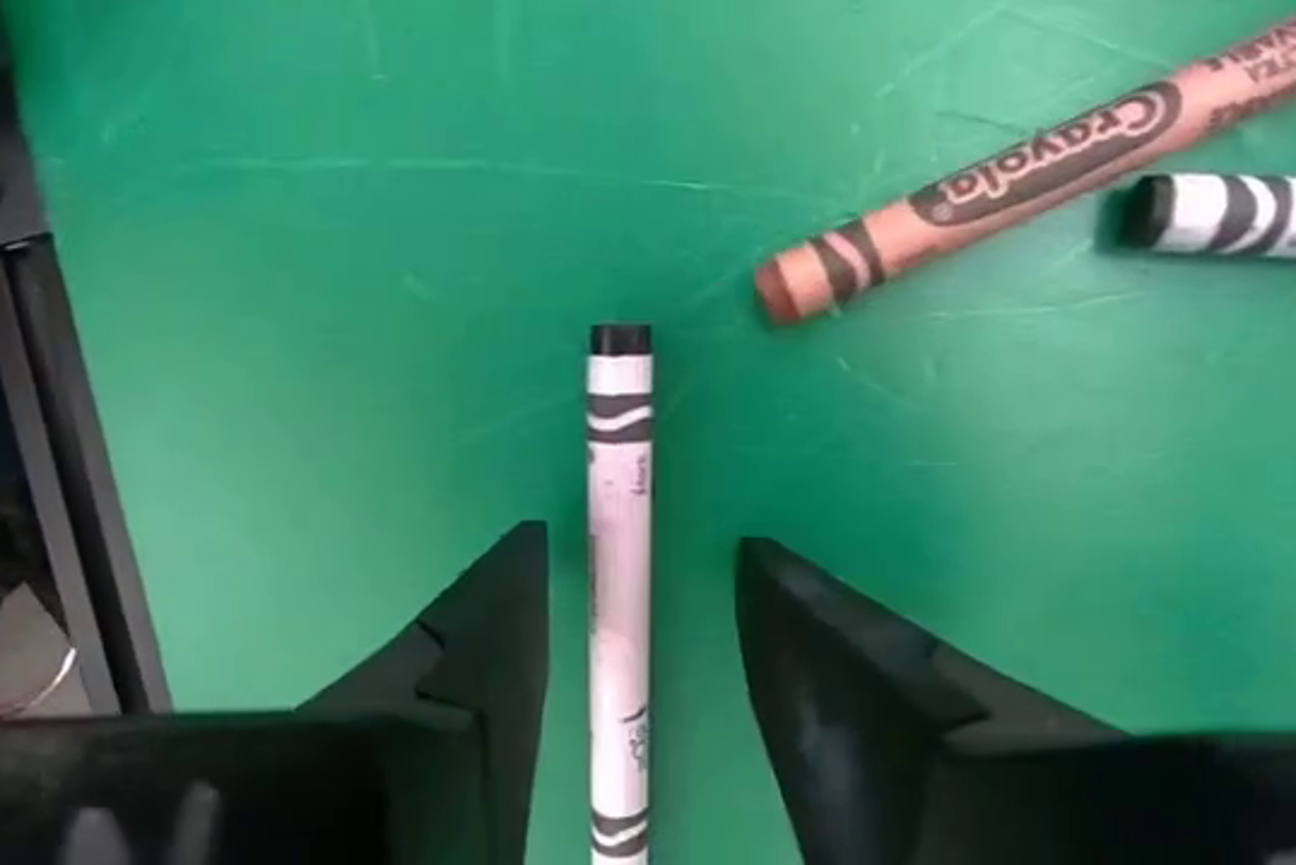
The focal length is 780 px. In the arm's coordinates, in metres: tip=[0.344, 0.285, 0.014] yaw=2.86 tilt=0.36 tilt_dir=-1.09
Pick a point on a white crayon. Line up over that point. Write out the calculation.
White crayon: at (617, 577)
Going straight down, the gripper lands at: (663, 567)
Offset right in the image ≈ -0.002 m
Offset up in the image ≈ 0.005 m
Image right, in the arm's axes = (cos(yaw), sin(yaw)) = (cos(2.86), sin(2.86)) = (-0.961, 0.278)
Image up, in the arm's axes = (-sin(yaw), cos(yaw)) = (-0.278, -0.961)
Move = offset right × image right + offset up × image up = -0.002 × (-0.961, 0.278) + 0.005 × (-0.278, -0.961) = (0.001, -0.005) m
Goal = tip + move = (0.344, 0.285) + (0.001, -0.005) = (0.345, 0.280) m
Distance to move = √(0.001² + (-0.005)²) = 0.005 m
Lined up before moving (within 0.02 m)? 0.005 < 0.02, so yes
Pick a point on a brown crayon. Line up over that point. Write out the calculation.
Brown crayon: at (993, 177)
Going straight down, the gripper lands at: (663, 567)
Offset right in the image ≈ 0.037 m
Offset up in the image ≈ 0.048 m
Image right, in the arm's axes = (cos(yaw), sin(yaw)) = (cos(2.86), sin(2.86)) = (-0.961, 0.278)
Image up, in the arm's axes = (-sin(yaw), cos(yaw)) = (-0.278, -0.961)
Move = offset right × image right + offset up × image up = 0.037 × (-0.961, 0.278) + 0.048 × (-0.278, -0.961) = (-0.049, -0.036) m
Goal = tip + move = (0.344, 0.285) + (-0.049, -0.036) = (0.295, 0.249) m
Distance to move = √((-0.049)² + (-0.036)²) = 0.061 m
Lined up before moving (within 0.02 m)? 0.061 ≥ 0.02, so no
